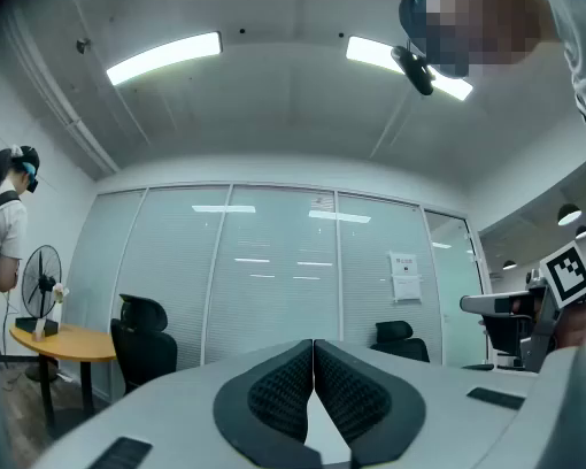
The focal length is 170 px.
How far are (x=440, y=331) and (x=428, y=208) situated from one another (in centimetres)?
156.8

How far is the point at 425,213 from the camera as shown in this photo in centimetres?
193.6

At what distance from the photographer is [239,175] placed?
2.046m

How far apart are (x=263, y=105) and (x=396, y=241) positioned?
8.725 ft

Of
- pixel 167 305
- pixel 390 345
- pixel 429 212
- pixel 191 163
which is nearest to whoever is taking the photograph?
pixel 390 345

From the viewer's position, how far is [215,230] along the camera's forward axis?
1.725m

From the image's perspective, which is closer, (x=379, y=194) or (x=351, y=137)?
(x=379, y=194)

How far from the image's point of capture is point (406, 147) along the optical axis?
7.989ft

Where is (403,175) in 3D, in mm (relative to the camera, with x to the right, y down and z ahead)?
(1563, -898, 2179)

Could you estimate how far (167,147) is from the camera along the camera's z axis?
2.322 metres

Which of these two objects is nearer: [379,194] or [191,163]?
[379,194]

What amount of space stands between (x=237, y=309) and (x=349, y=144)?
8.436 feet

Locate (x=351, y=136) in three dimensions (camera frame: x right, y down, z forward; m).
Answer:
(0.861, -1.552, 2.469)

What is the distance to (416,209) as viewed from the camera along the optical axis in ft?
6.380

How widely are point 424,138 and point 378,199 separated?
1608 millimetres

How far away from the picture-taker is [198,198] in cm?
190.4

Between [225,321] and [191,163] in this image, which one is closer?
[225,321]

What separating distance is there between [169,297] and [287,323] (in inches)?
45.58

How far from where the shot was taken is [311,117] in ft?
8.064

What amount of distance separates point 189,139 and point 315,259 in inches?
102.32

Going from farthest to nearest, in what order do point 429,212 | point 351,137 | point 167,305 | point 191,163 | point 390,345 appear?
point 351,137
point 191,163
point 429,212
point 167,305
point 390,345

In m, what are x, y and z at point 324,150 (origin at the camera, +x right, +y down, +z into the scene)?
(0.414, -1.176, 2.289)

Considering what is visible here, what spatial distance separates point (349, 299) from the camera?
1.452 meters
